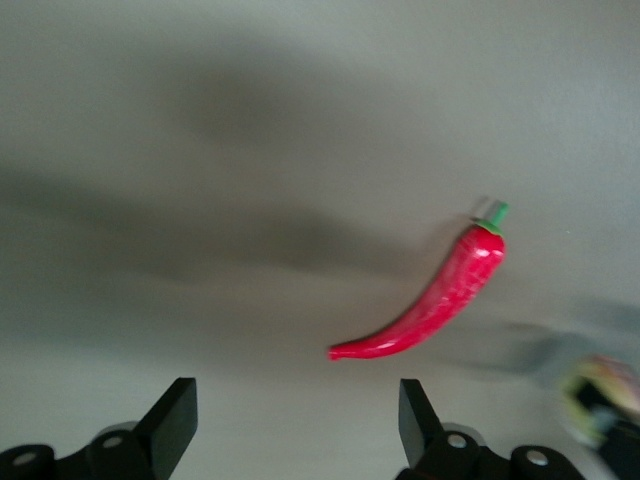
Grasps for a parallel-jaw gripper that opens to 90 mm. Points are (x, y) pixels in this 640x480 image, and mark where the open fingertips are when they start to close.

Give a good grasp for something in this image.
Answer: [[408, 283], [467, 317]]

